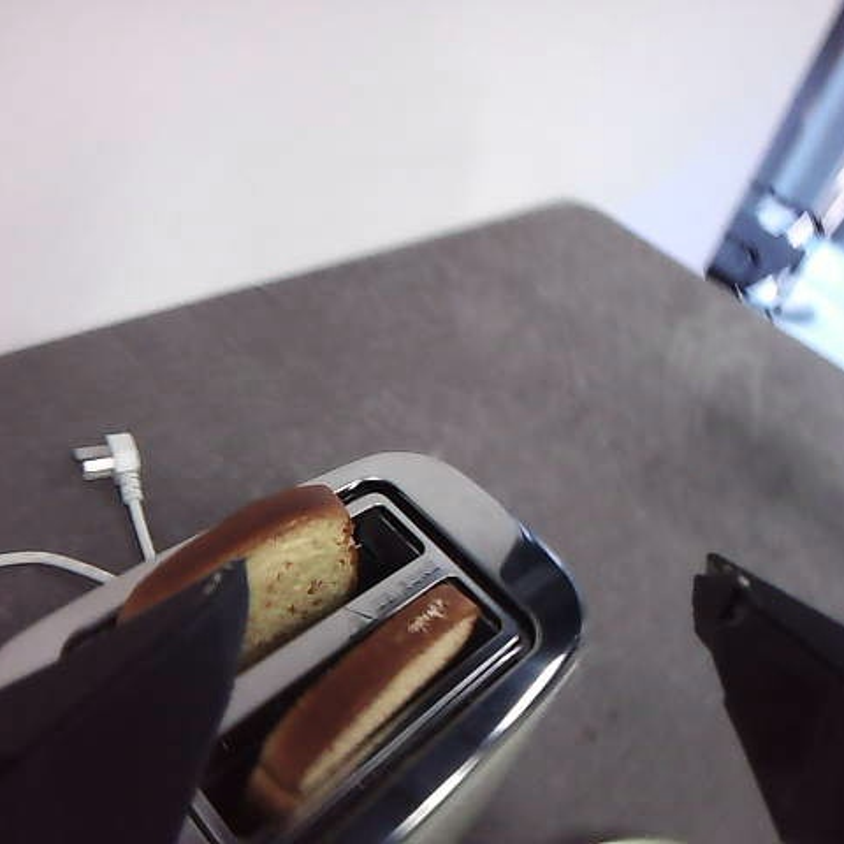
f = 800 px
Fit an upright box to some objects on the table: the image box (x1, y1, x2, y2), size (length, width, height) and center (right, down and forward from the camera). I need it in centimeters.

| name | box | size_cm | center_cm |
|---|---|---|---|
| white power plug | [72, 433, 156, 561] | [10.7, 3.8, 2.2] | [-21.1, 5.2, 60.0] |

